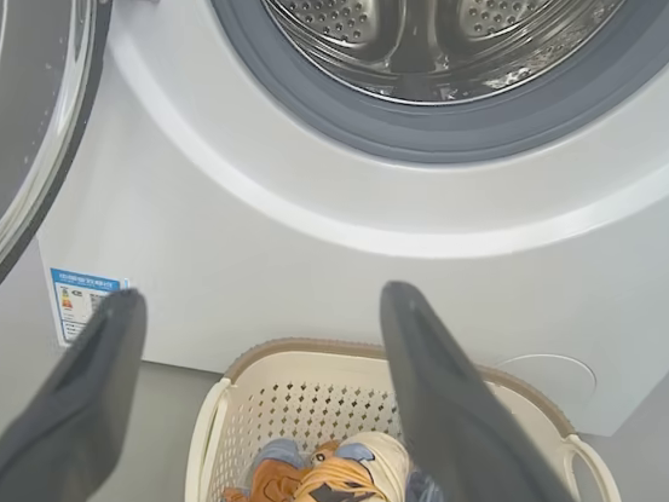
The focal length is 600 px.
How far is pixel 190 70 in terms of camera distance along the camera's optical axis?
400mm

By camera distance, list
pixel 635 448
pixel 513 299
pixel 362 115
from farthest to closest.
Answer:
pixel 635 448 → pixel 513 299 → pixel 362 115

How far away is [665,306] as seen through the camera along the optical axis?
0.52m

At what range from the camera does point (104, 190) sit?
46.2cm

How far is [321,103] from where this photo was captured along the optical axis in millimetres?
419

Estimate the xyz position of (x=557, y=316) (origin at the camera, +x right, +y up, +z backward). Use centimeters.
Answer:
(18.7, -5.5, -53.5)

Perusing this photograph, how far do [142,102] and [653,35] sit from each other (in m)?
0.34

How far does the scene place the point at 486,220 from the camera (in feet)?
1.58

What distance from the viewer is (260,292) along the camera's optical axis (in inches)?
20.79

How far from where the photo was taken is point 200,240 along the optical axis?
1.609 feet

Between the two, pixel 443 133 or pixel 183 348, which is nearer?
pixel 443 133

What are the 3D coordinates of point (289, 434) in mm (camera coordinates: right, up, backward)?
(-43, -170, -572)

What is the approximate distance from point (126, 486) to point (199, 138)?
0.32 m

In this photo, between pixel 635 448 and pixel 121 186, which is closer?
pixel 121 186

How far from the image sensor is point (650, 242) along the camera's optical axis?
1.557 feet

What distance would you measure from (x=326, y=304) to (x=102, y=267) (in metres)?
0.20

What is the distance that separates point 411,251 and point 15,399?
1.327 ft

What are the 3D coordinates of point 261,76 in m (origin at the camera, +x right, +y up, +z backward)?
(-0.050, 0.119, -0.401)

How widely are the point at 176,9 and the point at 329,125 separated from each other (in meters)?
0.13

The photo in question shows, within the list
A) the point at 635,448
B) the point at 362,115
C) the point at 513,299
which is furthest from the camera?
the point at 635,448

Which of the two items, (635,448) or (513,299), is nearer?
(513,299)

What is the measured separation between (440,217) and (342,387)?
180 mm

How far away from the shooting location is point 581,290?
513mm
